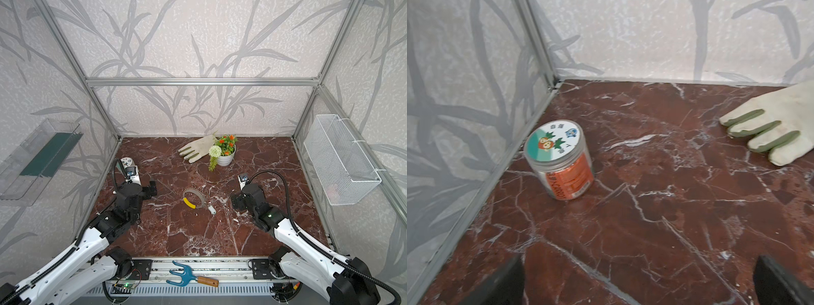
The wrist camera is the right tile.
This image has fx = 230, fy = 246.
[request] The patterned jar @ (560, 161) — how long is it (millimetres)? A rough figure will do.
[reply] 115 millimeters.
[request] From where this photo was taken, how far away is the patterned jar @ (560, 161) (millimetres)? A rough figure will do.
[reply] 311 millimeters.
